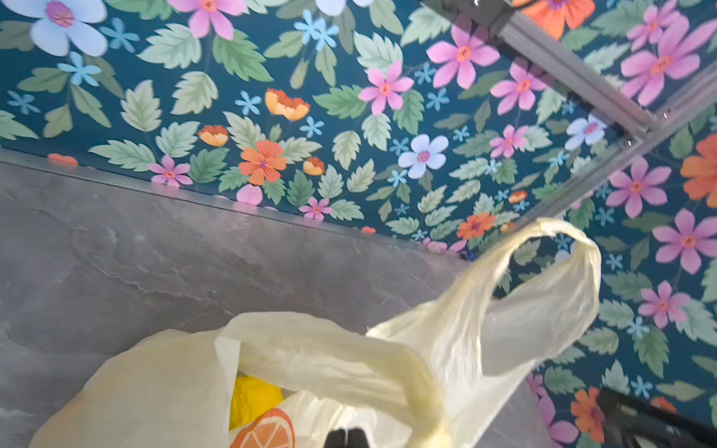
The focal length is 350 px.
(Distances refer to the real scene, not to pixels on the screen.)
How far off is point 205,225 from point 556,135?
601 mm

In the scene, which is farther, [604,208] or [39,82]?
[604,208]

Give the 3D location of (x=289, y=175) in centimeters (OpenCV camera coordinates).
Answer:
(-11.6, -7.3, 58.4)

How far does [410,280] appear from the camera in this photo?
70.8cm

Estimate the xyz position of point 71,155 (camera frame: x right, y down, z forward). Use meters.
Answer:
(-0.393, -0.087, 0.480)

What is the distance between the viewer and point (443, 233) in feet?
2.572

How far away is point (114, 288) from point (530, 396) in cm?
73.4

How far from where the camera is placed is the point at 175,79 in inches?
17.37

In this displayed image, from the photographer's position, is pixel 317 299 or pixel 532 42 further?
pixel 317 299

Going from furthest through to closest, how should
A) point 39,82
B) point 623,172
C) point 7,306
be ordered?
point 623,172
point 39,82
point 7,306

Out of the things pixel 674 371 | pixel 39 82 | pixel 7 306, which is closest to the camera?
pixel 7 306

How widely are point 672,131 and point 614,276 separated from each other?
0.798 feet

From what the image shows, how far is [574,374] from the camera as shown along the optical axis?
0.673 metres

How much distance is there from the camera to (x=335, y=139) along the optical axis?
1.804 ft

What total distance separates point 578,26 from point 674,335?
470 millimetres

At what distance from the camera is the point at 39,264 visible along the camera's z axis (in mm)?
382

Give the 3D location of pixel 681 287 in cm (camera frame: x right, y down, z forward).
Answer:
(51.5, 9.7, 56.5)

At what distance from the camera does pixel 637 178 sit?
2.098 feet

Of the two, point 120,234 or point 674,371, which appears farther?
point 674,371

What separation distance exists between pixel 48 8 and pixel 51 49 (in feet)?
0.140

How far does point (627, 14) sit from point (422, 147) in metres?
0.302

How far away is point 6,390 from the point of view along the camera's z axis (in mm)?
307

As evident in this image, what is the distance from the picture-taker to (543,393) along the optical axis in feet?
2.350
